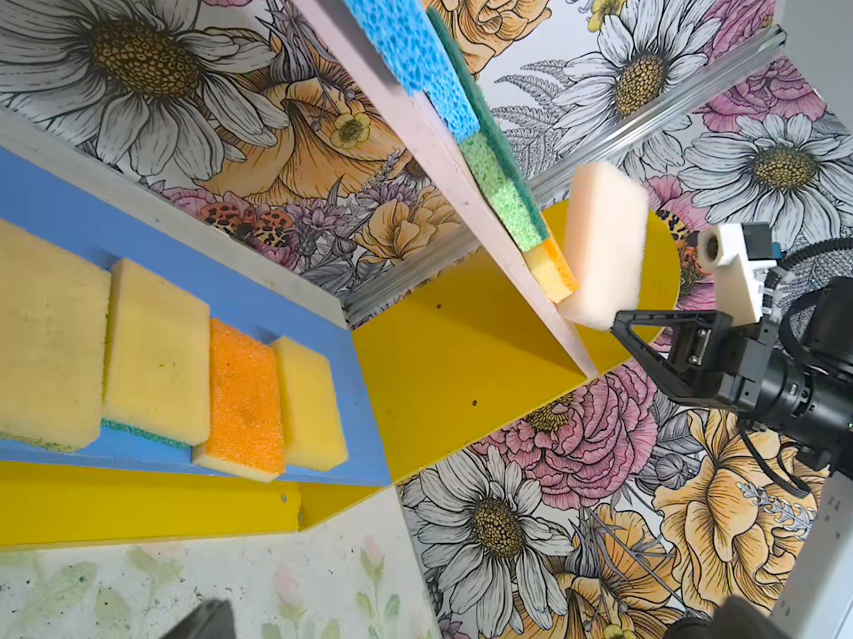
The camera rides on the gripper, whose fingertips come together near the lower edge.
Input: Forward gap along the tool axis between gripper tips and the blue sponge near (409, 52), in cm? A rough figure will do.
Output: ~11 cm.
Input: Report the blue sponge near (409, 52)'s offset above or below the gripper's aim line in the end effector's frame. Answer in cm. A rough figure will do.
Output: 10 cm up.
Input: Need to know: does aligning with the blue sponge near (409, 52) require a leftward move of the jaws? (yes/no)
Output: Yes.
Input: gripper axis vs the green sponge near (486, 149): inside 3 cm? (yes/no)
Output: No.
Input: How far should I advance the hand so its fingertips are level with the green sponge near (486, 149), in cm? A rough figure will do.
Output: ~19 cm.
